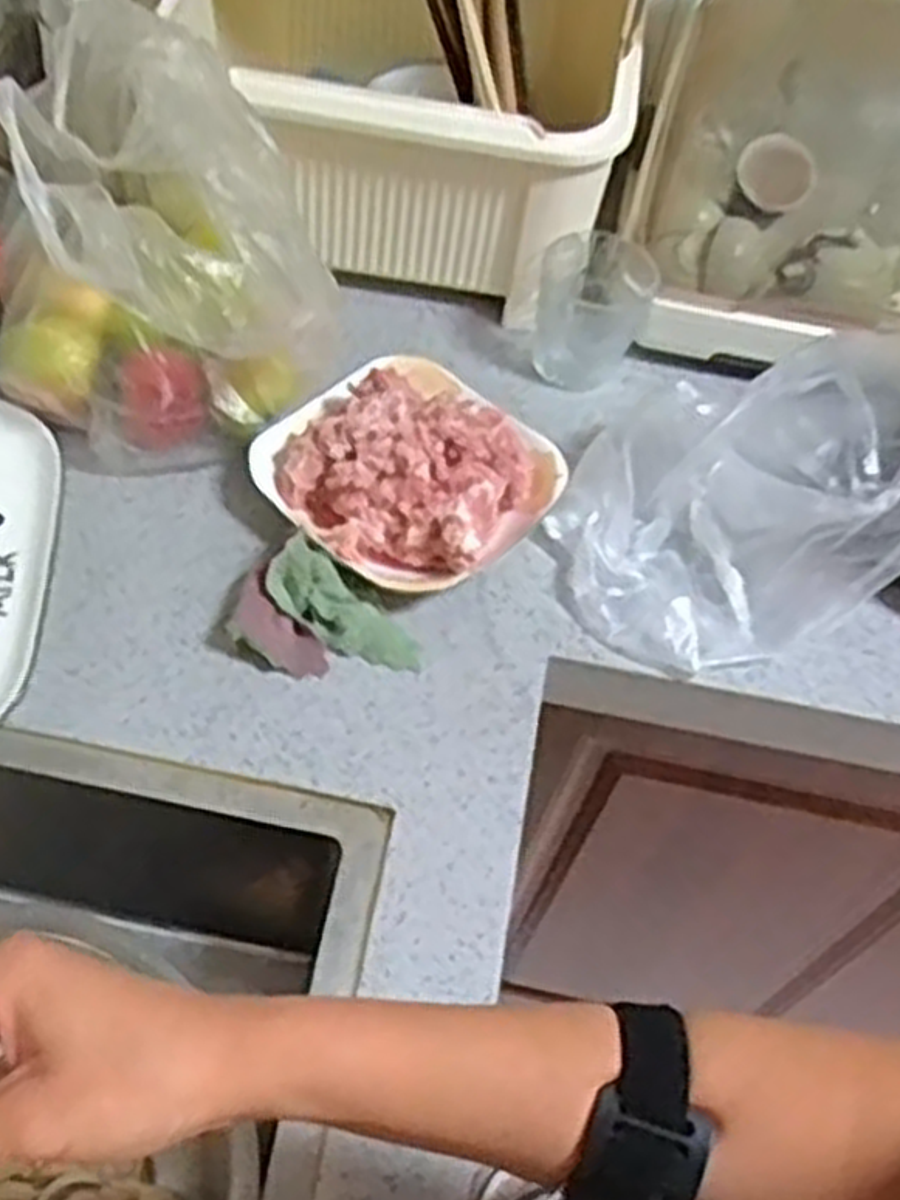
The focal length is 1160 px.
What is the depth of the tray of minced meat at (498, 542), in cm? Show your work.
Edge pixels: (316, 396), (509, 551)
True size ≈ 16.4 cm
Size in the image = √((509 − 316)² + (551 − 396)²) = 248 px
Depth = focal length × true size ÷ size in the image = 1160 × 16.4 ÷ 248 = 76.7 cm
